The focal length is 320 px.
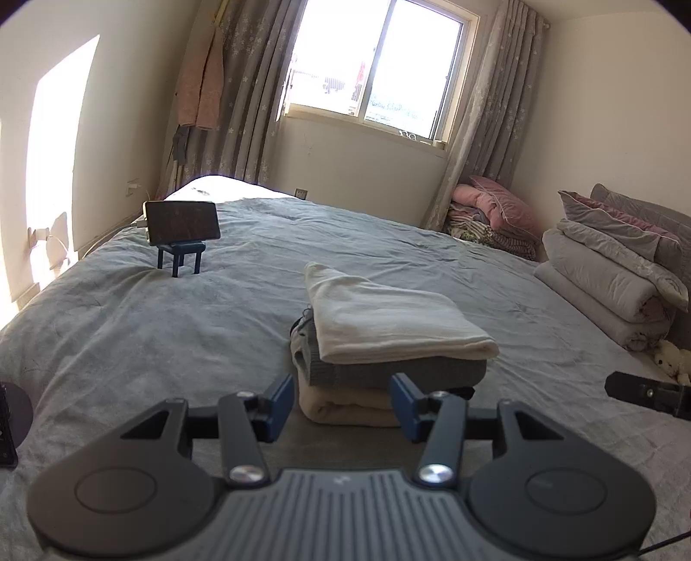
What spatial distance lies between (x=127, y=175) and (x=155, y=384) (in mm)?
1804

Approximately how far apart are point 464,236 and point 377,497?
229.8 centimetres

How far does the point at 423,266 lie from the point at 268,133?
63.96 inches

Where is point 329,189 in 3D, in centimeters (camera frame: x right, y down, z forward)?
(-8.2, -84.6, 228.2)

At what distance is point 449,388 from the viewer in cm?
32.7

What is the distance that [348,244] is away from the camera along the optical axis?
0.903 meters

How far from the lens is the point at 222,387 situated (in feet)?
1.041

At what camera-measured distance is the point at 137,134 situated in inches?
56.70

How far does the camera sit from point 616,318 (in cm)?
84.2

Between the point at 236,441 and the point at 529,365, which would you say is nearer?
the point at 236,441

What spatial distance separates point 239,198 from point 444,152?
1.869m

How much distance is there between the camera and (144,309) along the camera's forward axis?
15.09 inches

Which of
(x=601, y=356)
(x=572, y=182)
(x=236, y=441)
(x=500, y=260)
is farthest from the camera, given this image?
(x=572, y=182)

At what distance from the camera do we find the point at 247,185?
1.215m

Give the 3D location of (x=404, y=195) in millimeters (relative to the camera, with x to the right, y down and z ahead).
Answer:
(496, -838, 2374)

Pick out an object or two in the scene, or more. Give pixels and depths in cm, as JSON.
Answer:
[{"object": "bed", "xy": [151, 324], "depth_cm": 36.4}]

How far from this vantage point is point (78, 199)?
1.067 m

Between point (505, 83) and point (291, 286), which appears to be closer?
point (291, 286)
